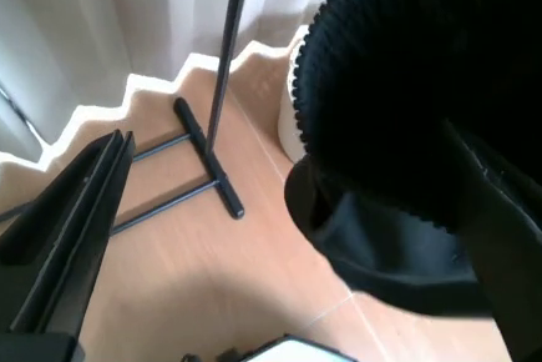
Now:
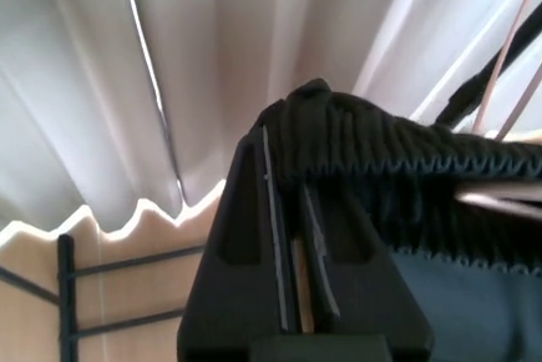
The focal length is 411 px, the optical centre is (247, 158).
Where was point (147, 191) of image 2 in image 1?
out of view
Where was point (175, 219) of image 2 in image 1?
[37, 162]
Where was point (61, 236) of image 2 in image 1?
out of view
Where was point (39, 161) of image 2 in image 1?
out of view
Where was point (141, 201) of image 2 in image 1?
out of view
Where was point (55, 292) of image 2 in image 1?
out of view
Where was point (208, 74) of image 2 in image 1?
out of view
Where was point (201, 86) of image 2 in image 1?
out of view
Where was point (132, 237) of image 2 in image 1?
out of view
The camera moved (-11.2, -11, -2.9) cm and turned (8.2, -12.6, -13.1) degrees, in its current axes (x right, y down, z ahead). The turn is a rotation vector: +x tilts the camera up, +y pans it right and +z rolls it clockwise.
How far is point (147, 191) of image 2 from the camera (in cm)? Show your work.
In image 1: out of view, so can't triangulate
Depth ≈ 119.3 cm
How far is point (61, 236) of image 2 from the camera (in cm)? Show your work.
In image 1: out of view, so can't triangulate
Depth ≈ 123.7 cm
